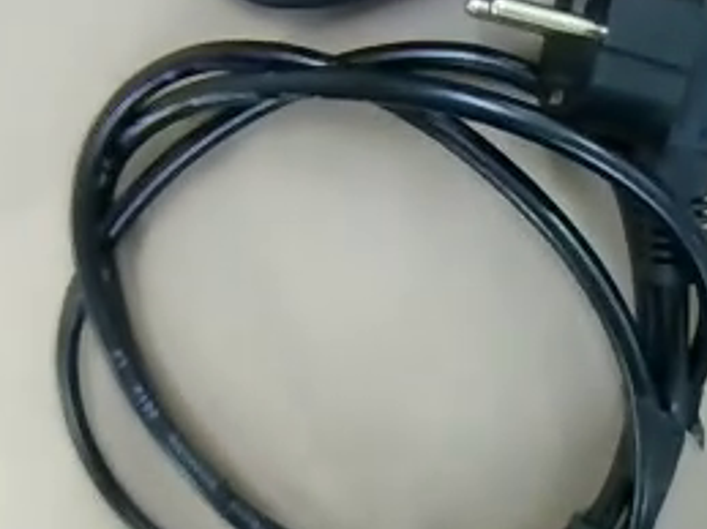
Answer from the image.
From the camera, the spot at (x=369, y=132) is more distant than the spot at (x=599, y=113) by 4.2 cm.
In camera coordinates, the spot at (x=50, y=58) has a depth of 23.9 cm.
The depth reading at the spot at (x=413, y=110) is 20.1 cm.
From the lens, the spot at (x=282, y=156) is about 22.8 cm away.
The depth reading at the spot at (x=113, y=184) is 22.9 cm.
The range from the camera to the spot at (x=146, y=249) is 24.3 cm.
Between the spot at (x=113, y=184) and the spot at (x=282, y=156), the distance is 4.0 cm.
